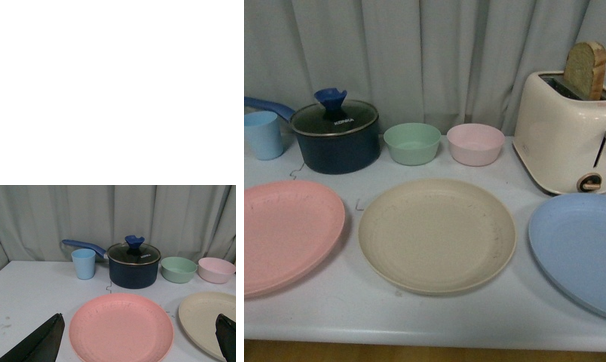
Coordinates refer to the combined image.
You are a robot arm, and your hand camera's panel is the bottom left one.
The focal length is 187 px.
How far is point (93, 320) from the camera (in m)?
0.454
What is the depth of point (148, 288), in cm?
58.7
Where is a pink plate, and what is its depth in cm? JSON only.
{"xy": [121, 330], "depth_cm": 43.0}
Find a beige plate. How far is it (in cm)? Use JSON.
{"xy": [205, 317], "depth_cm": 46.0}
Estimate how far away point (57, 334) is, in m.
0.092
